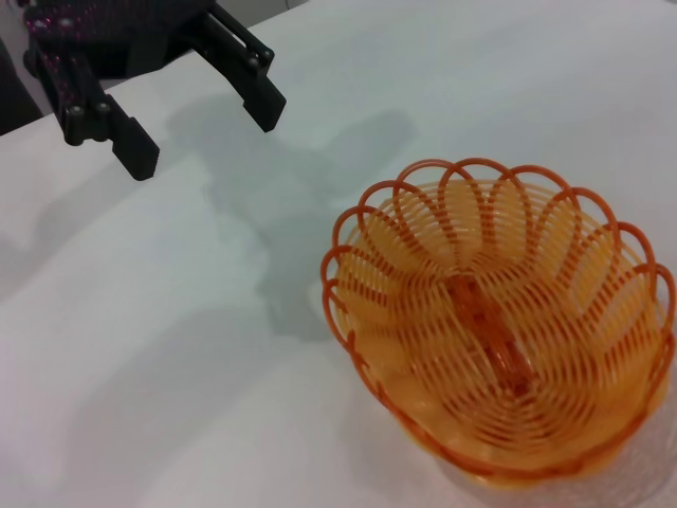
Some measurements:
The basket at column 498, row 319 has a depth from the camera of 31.6 cm.
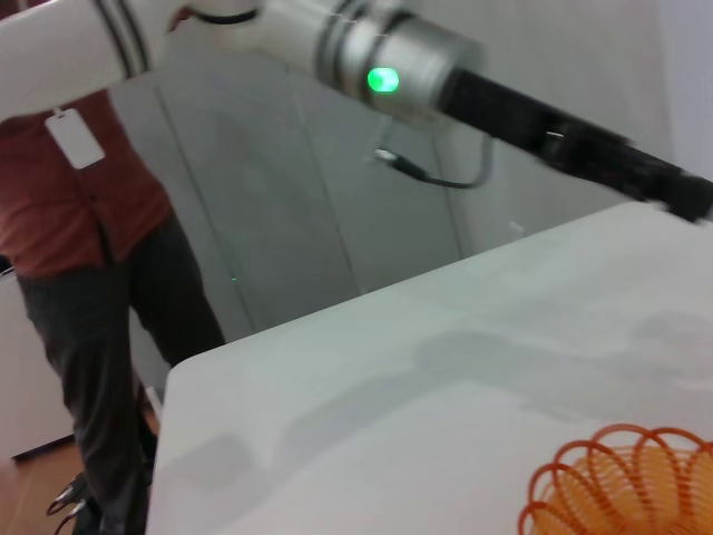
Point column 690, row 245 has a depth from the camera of 70.1 cm.
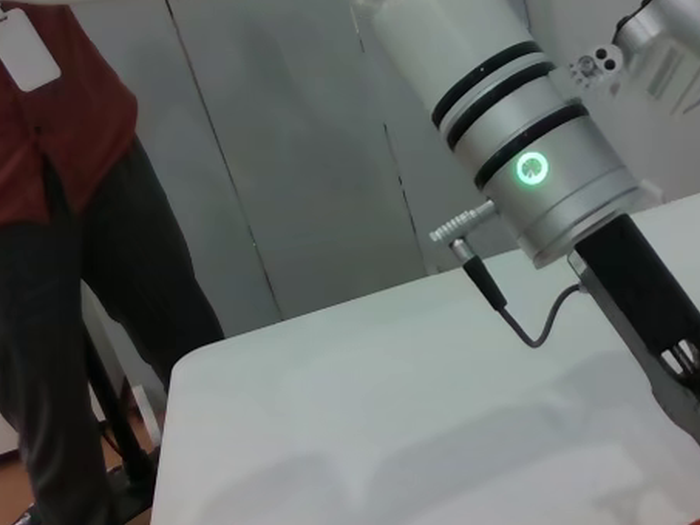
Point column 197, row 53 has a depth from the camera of 196.3 cm.
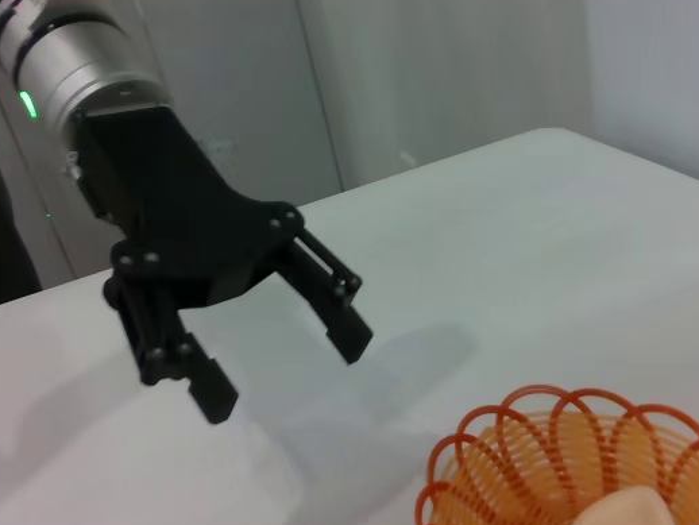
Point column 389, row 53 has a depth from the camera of 145.7 cm.
